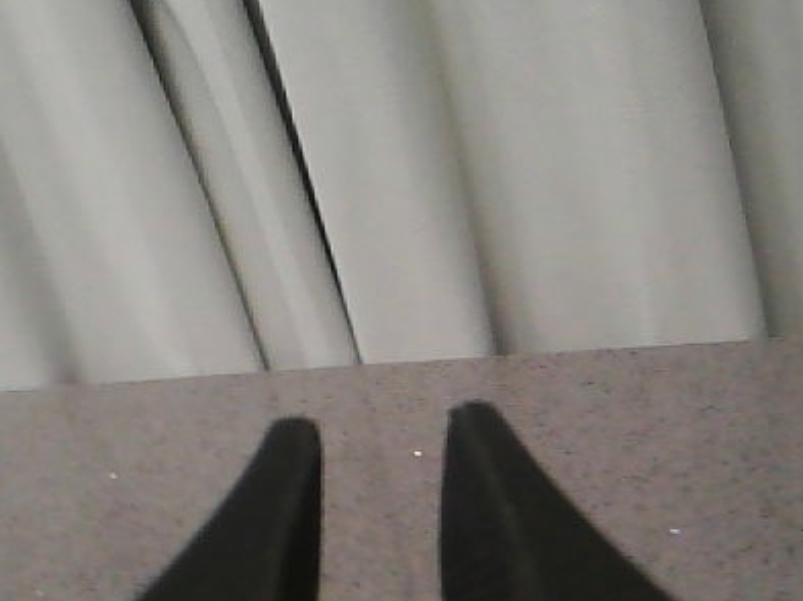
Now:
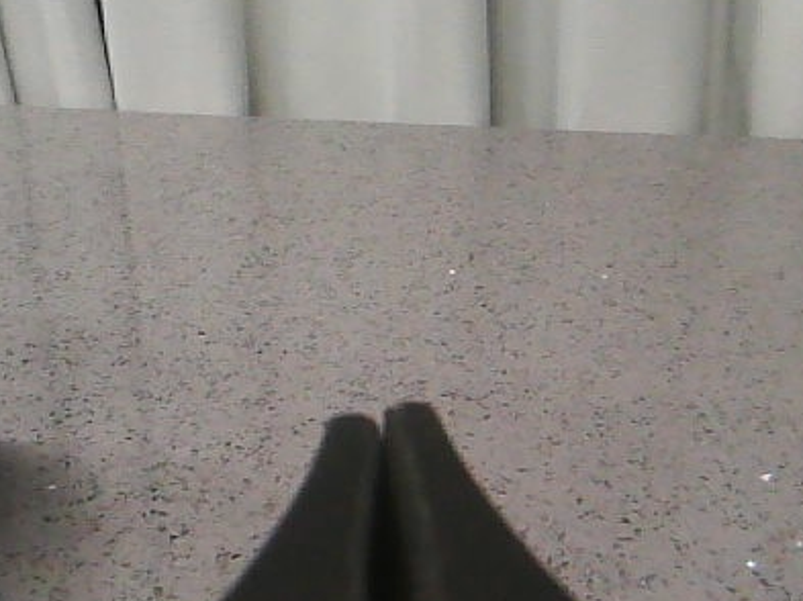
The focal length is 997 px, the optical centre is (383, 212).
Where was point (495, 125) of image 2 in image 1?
[775, 336]
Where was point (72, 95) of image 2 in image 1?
[317, 354]
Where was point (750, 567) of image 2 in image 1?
out of view
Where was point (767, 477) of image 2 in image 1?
out of view
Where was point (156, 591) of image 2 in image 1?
out of view
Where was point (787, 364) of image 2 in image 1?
out of view
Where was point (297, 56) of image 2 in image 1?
[537, 284]
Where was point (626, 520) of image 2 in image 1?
out of view
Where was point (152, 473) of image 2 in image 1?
out of view
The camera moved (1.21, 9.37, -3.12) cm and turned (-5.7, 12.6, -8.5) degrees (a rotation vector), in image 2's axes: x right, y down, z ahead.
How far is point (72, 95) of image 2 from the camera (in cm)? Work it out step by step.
Match in image 1: (317, 354)
Lens distortion: small
Corrected for the turn = (317, 354) rotated by (5.7, -12.6, 8.5) degrees = (78, 229)
Disparity in y = 229 − 95 = 134 px
Pixels from centre = 229 − 212 = 17 px
Depth = (focal length × move down − pixels from centre × move ahead) ÷ disparity = (997 × 9.37 − 17 × (-3.12)) ÷ 134 = (9341.89 − (-53.04)) ÷ 134 = 9394.93 ÷ 134 = 70.1 cm
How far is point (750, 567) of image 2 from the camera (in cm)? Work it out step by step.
Match in image 1: out of view, so can't triangulate
Estimated depth ≈ 31.4 cm
